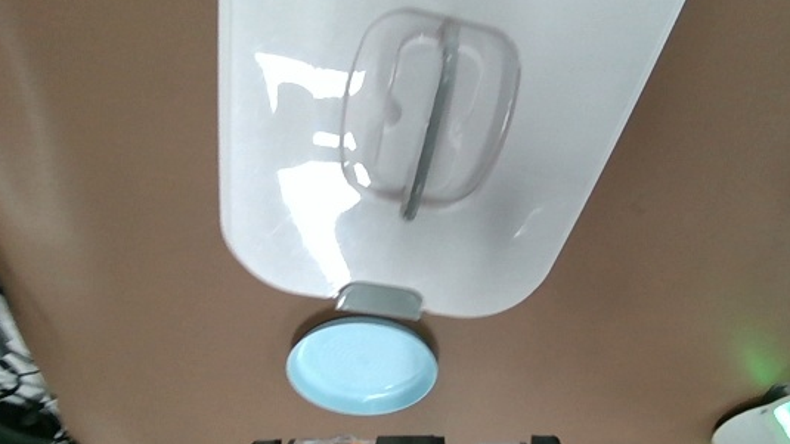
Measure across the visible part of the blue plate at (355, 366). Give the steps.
Physical span: about 18.9 cm
Edge pixels: (287, 366), (436, 366)
Apparent span = 436 - 287 = 149 px
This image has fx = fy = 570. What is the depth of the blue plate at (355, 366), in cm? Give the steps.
Depth = focal length * physical span / apparent span = 570 * 18.9 / 149 = 72.3 cm
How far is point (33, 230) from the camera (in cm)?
57.9
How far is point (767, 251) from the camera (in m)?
0.637
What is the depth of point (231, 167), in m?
0.356
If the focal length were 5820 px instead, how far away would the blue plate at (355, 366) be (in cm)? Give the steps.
Depth = focal length * physical span / apparent span = 5820 * 18.9 / 149 = 738.2 cm
